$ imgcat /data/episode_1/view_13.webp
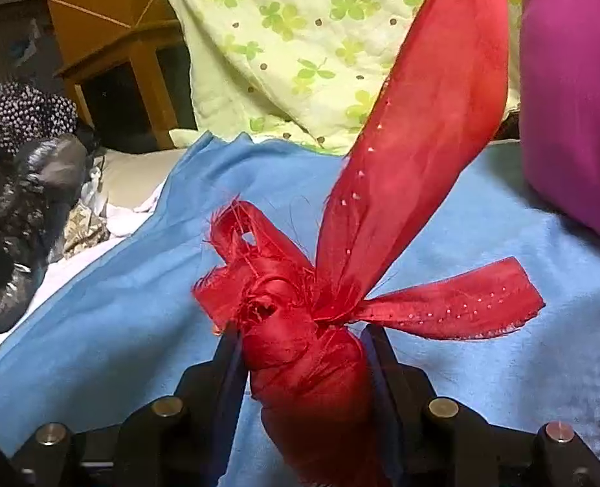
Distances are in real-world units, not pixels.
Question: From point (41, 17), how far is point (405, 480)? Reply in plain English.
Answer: Approximately 503 cm.

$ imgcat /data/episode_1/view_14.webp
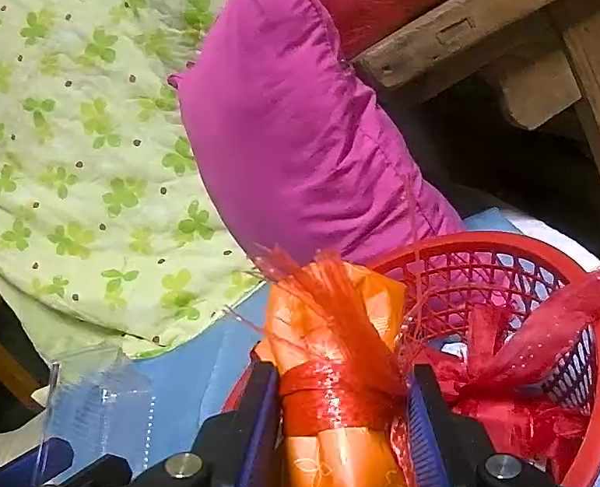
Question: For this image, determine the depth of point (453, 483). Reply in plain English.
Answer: Roughly 7 cm from the viewpoint.

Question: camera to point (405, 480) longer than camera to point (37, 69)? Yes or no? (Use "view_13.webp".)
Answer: no

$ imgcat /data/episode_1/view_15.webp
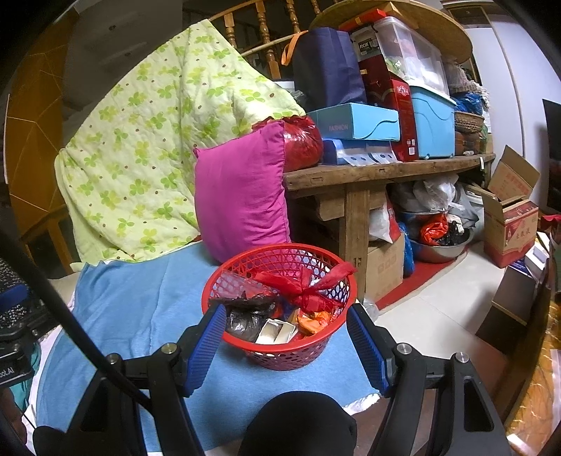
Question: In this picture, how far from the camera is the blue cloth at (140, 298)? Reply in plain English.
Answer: 56 cm.

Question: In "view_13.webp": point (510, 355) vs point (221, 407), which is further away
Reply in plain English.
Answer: Looks like point (510, 355).

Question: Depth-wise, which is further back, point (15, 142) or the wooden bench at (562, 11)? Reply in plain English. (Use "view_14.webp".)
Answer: Point (15, 142), I'd say.

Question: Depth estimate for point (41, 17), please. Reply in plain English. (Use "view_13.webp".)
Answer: Roughly 323 cm.

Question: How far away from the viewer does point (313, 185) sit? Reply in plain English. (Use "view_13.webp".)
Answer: 70 cm, roughly.

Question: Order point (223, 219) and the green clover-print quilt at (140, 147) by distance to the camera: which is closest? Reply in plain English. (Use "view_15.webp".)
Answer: Point (223, 219) sits closer.

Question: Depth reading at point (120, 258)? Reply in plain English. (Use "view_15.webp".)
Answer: 80 cm, roughly.

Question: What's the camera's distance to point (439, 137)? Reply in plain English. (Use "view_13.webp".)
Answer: Point (439, 137) sits about 9 cm away.

